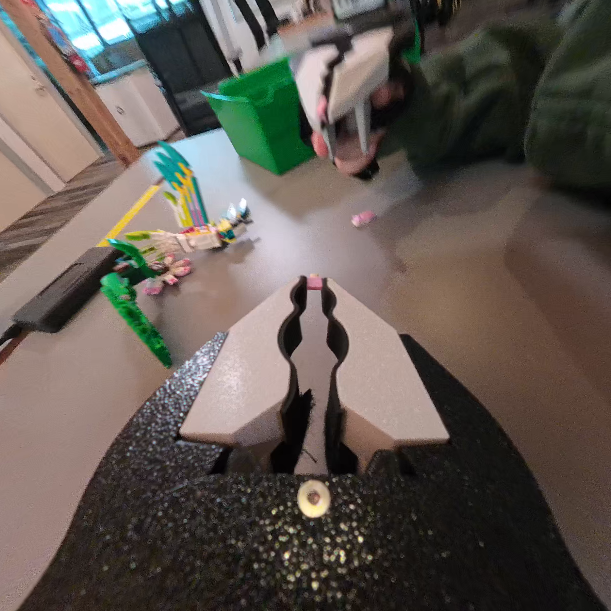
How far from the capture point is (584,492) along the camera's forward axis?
0.117 meters

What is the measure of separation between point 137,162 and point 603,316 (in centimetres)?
89.8

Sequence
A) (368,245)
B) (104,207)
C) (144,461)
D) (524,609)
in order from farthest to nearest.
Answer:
(104,207) → (368,245) → (144,461) → (524,609)

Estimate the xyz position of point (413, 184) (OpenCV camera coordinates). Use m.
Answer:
(0.125, -0.139, 0.313)

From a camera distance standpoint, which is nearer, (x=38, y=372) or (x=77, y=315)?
(x=38, y=372)

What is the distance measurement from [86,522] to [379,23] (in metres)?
0.295

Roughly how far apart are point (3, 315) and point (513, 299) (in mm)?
568

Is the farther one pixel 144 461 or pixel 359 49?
pixel 359 49

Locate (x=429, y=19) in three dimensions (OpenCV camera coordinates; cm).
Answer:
(108.1, -247.5, 236.8)

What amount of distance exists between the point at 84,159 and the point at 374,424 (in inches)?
220.26

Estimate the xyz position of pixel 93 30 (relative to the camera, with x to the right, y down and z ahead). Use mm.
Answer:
(-3104, -4055, 4154)

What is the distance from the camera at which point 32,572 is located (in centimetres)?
15.8

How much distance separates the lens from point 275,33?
2.726 meters

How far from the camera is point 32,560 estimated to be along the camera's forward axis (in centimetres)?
16.2

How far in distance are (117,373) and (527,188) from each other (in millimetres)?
412

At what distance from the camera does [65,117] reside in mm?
3908

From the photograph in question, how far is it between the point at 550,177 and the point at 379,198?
0.158m

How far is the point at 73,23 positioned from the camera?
158.66 inches

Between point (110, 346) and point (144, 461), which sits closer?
point (144, 461)

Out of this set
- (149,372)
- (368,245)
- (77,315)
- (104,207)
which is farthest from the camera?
(104,207)

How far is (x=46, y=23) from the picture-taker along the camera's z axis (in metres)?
2.401

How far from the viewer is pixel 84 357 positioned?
270 millimetres

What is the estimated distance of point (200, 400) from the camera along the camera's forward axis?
0.072 m
